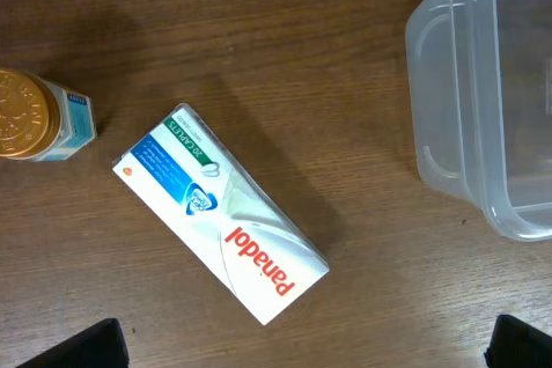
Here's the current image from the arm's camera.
[request] Are my fingertips within 30 centimeters of the white cardboard Panadol box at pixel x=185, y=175? (yes/no)
[reply] Yes.
[request] Is the fingertip distance to the gold lid shorter than 30 centimeters? (yes/no)
[reply] Yes.
